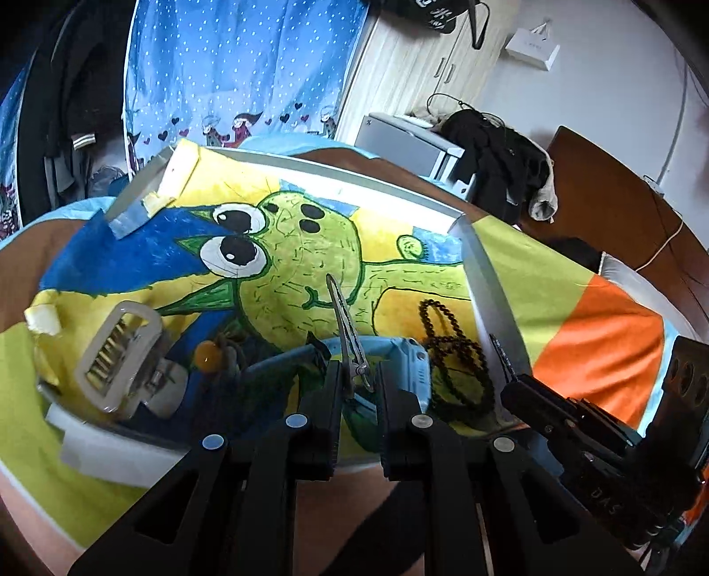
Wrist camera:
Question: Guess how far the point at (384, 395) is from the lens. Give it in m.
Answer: 0.092 m.

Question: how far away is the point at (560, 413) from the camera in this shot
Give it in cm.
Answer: 10.9 cm.

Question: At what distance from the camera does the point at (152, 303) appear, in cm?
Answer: 14.5 cm.

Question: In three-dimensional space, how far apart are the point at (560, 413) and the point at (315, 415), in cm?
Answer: 13.2 cm.

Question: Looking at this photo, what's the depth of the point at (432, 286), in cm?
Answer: 25.7 cm.

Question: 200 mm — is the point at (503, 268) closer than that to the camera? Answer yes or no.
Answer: No.

